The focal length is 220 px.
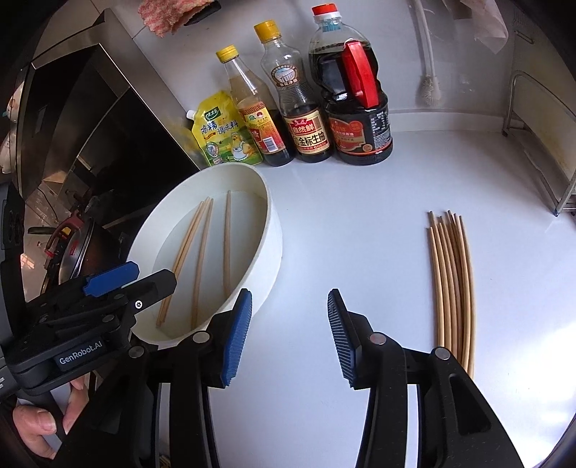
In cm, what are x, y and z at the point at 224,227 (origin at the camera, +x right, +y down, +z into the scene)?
(-10.1, -2.8, 33.7)

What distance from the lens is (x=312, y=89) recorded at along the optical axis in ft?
0.917

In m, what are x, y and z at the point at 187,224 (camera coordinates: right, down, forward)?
(-0.192, -0.040, 0.385)

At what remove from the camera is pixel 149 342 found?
201 mm

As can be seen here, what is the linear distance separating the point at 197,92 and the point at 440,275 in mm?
510

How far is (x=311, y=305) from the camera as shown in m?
0.250

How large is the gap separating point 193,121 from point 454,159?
1.703 ft

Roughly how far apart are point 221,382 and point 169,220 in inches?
15.61

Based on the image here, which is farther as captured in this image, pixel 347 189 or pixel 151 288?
pixel 347 189

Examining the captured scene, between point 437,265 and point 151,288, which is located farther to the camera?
point 437,265

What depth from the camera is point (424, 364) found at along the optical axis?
64 millimetres

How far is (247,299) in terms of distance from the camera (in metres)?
0.113

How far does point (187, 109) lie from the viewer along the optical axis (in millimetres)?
374

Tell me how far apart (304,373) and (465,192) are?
32.1 cm

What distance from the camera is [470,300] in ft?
0.564

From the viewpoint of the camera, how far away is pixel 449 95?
0.253 meters

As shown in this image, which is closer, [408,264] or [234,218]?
[408,264]

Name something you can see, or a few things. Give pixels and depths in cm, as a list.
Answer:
- basin (274,230): 24.4 cm
